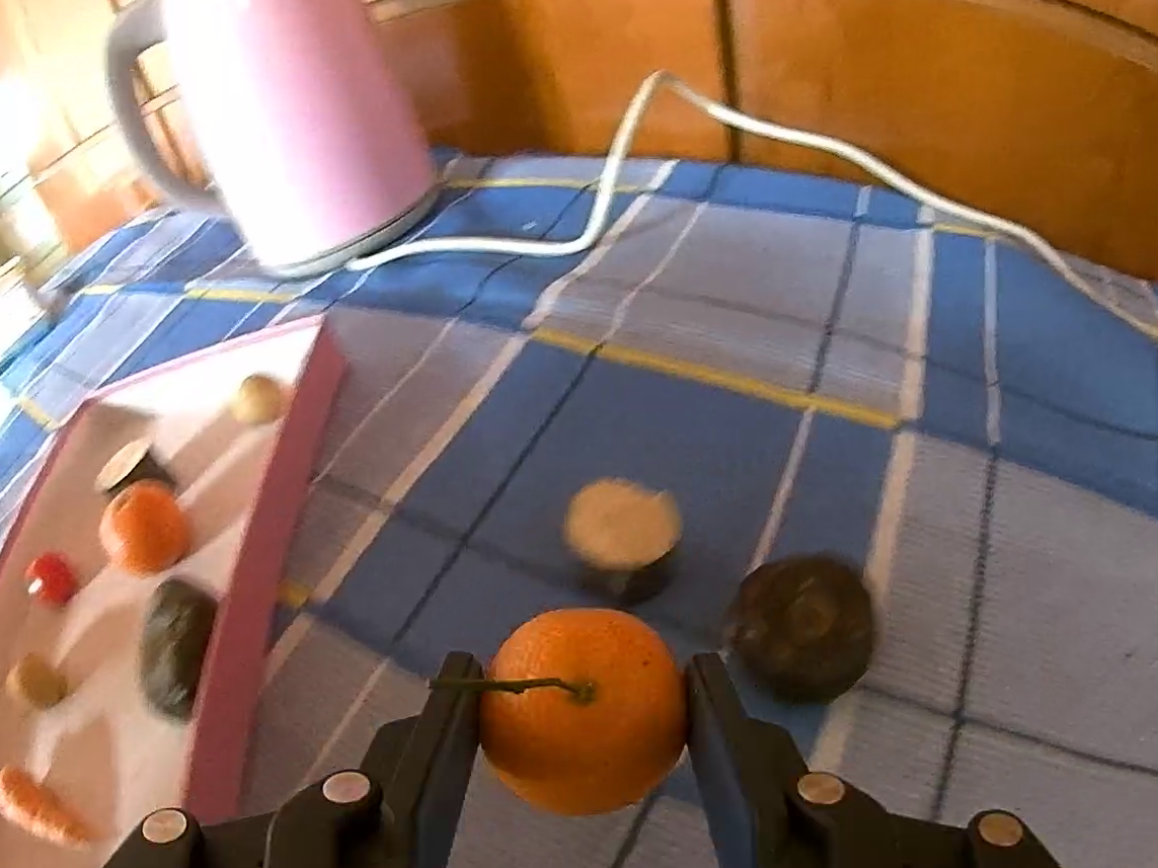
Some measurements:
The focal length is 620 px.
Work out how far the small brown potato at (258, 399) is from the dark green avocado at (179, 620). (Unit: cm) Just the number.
12.5
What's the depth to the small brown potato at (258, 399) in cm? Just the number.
25.4
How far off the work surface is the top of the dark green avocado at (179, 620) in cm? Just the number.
3.4
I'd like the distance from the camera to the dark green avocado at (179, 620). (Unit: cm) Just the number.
16.4
